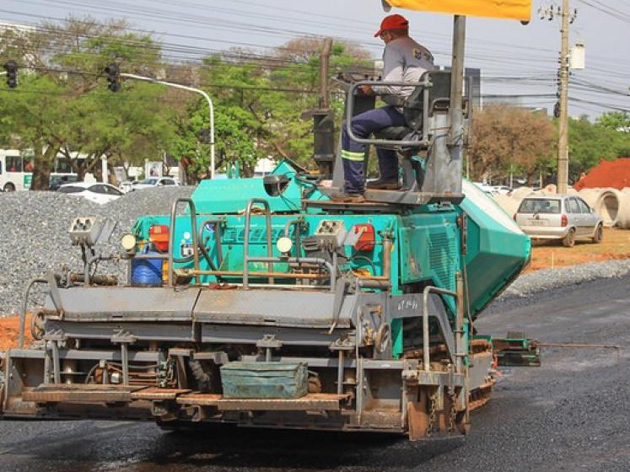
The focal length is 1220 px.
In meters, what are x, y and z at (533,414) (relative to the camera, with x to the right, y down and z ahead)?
(1.81, 1.47, 10.07)

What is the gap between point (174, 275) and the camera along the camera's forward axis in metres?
7.81

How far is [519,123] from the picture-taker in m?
77.3

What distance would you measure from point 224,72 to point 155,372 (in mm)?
52949

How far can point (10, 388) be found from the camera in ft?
25.2

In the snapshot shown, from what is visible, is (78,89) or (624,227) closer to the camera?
(624,227)

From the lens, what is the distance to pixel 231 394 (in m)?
6.99

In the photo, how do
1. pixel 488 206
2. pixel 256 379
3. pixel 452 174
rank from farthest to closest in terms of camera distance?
pixel 488 206 → pixel 452 174 → pixel 256 379

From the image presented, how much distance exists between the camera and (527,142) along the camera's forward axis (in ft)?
255

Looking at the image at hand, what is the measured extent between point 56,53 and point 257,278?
61.0 m

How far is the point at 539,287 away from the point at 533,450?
1404cm

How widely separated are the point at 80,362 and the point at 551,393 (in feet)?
16.5

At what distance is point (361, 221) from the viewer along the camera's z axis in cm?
791

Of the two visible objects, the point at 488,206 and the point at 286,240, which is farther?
the point at 488,206

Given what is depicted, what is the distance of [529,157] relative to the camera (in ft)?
256

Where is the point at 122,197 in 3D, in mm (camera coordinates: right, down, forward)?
(-5202, -1039, 33266)

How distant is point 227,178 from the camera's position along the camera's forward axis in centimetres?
954

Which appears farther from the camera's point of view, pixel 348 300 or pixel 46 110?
pixel 46 110

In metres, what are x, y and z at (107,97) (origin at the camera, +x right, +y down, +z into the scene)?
(-10.47, -7.01, 62.10)

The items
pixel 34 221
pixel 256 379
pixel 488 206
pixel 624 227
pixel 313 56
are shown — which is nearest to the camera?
pixel 256 379

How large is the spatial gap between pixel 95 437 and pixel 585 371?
548 cm

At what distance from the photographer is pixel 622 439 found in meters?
8.95

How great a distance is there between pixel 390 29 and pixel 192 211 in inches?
77.4
